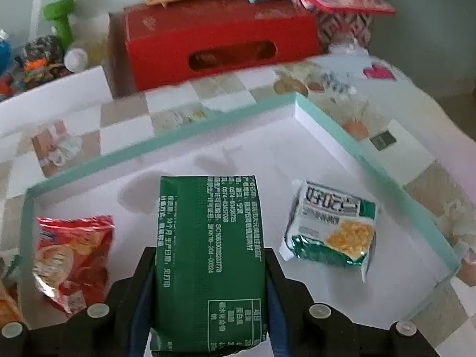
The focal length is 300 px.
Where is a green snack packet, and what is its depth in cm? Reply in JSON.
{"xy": [209, 260], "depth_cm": 10.4}
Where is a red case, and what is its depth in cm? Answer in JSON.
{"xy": [177, 43], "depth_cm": 42.8}
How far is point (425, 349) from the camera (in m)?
0.053
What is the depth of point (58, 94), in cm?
37.8
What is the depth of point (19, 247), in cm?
20.3
